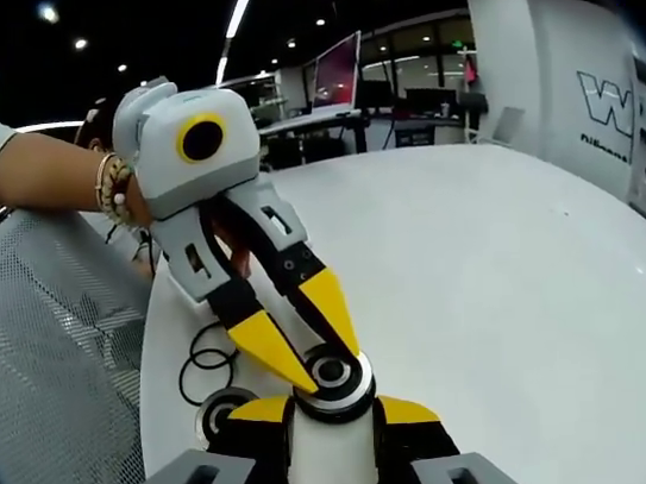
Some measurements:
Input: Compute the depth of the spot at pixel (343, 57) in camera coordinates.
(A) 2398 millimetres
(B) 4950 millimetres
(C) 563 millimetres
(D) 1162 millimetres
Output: (C)
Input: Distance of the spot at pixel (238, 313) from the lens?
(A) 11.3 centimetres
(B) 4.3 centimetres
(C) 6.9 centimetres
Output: (A)
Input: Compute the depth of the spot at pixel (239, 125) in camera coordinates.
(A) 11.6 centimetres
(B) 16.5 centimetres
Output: (A)
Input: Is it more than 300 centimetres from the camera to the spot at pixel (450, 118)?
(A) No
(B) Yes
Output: (A)
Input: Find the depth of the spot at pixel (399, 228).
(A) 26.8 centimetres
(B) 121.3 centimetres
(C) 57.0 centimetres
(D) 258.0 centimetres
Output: (A)
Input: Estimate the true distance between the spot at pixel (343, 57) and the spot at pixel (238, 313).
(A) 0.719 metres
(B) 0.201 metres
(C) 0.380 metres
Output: (A)
